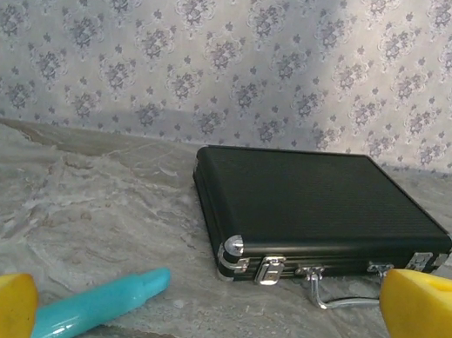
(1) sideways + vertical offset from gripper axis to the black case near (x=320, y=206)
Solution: right: 5.6 inches, then down: 6.3 inches
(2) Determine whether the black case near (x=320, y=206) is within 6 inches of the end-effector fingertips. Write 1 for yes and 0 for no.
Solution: 0
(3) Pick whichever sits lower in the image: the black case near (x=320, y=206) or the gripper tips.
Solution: the gripper tips
